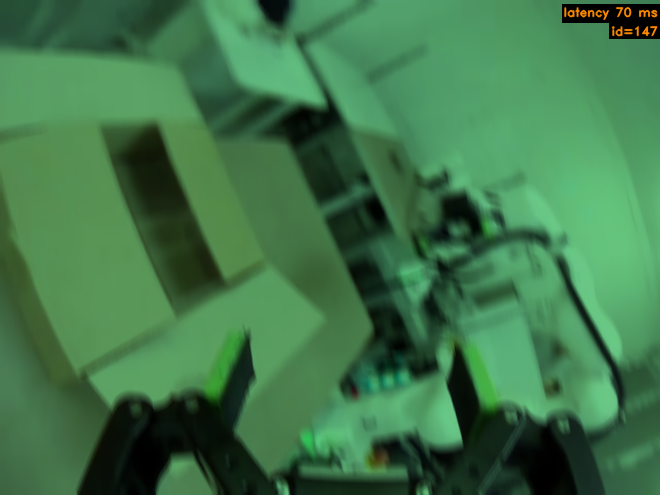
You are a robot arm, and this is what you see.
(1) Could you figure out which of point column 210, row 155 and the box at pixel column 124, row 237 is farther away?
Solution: point column 210, row 155
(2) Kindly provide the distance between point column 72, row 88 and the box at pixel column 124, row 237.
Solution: Around 21 cm.
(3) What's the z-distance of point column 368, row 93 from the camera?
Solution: Its depth is about 223 cm.
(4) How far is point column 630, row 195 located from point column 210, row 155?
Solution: Somewhere around 311 cm.
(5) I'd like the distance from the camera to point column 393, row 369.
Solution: It's about 215 cm away.
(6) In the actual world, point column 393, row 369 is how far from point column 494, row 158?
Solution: approx 180 cm
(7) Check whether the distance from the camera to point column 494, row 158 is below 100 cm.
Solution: no
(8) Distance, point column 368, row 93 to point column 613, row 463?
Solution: My estimate is 343 cm.
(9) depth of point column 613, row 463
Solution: Somewhere near 204 cm.
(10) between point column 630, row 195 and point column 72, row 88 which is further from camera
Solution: Point column 630, row 195 is further away.
